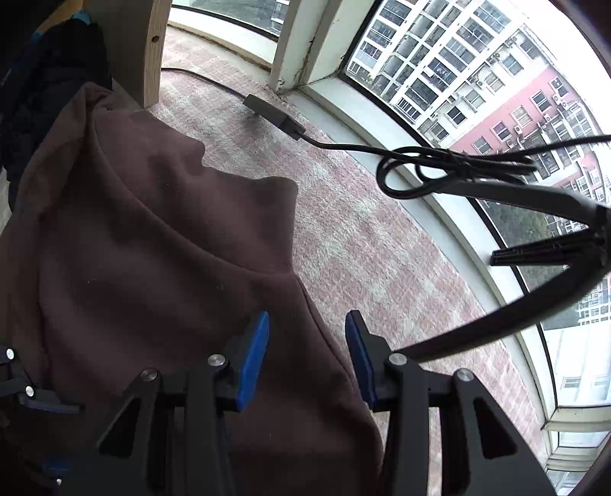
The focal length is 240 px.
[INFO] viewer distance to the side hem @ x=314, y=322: 5.2 inches.
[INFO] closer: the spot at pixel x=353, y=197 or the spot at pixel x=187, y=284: The spot at pixel x=187, y=284.
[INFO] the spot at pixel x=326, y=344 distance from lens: 5.1 inches.
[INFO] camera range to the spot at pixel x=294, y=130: 6.1 inches.
